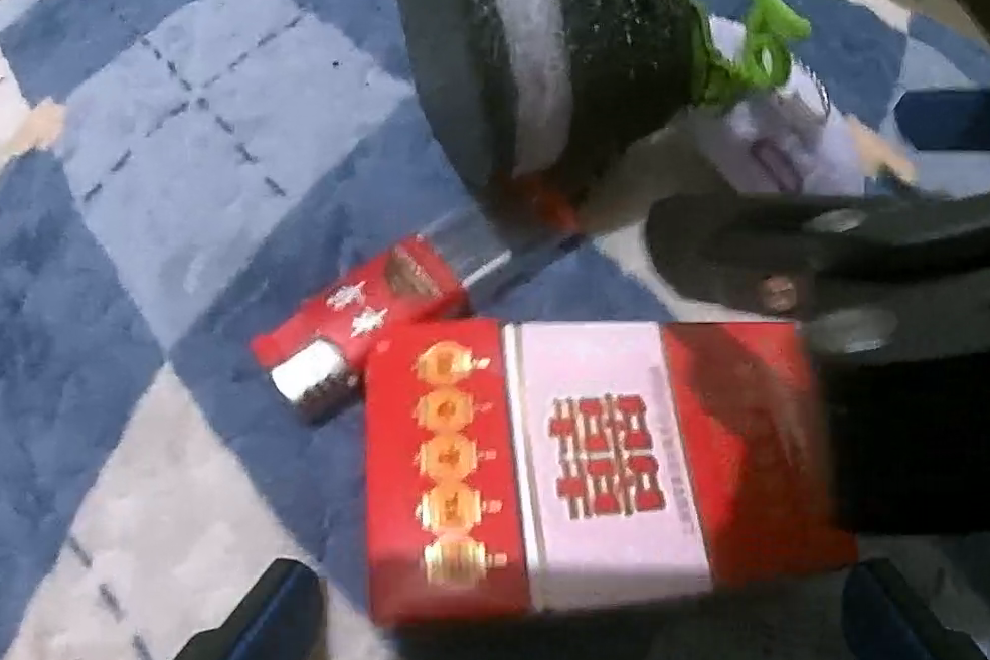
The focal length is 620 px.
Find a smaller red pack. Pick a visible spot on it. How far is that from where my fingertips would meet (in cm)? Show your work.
Where the fingertips would meet: pixel (575, 549), depth ≈ 13.1 cm
Smaller red pack: pixel (542, 468), depth ≈ 10.0 cm
Ahead = object depth − fingertip depth = 10.0 − 13.1 = -3.1 cm
Right of the fingertips ≈ -0.5 cm
Down from the fingertips ≈ -2.2 cm
Straight-line distance = √(ahead² + right² + down²) = √((-3.1)² + (-0.5)² + (-2.2)²) = 3.8 cm
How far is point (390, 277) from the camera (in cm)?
12.6
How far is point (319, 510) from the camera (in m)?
0.115
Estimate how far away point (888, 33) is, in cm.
20.9
